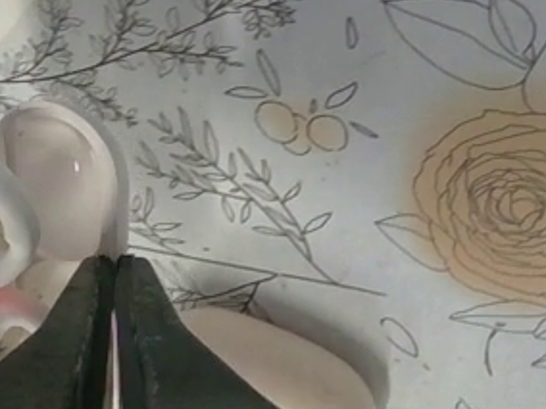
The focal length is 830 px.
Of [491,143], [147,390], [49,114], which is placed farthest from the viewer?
[491,143]

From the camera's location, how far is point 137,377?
0.091 metres

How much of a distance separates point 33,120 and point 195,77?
0.155ft

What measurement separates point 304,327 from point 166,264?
0.037 meters

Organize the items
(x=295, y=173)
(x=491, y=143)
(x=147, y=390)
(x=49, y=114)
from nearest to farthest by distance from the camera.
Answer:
(x=147, y=390) < (x=49, y=114) < (x=491, y=143) < (x=295, y=173)

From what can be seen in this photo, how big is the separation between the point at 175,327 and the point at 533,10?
0.251 feet

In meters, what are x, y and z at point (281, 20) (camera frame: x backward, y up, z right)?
(-0.156, 0.034, 0.001)

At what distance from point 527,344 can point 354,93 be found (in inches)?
2.38

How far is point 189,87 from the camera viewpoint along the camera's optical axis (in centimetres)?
17.3

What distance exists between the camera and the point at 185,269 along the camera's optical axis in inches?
7.98

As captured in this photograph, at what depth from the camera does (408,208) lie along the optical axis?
16.8cm

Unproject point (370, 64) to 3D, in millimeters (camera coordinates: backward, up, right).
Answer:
(-154, 25, 17)

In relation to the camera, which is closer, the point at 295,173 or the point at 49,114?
the point at 49,114

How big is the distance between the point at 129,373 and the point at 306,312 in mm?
105

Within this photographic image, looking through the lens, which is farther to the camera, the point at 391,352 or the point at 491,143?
the point at 391,352

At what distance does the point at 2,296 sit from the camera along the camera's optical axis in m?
0.135

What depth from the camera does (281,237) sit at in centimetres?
18.5

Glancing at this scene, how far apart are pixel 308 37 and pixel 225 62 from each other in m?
0.019

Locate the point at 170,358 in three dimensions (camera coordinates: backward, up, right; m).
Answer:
(-0.096, -0.018, -0.012)

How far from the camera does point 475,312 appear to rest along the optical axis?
0.574 feet

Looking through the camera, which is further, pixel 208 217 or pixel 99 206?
pixel 208 217

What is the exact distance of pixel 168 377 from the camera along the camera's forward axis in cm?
9.0

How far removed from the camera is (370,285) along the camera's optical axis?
0.598ft
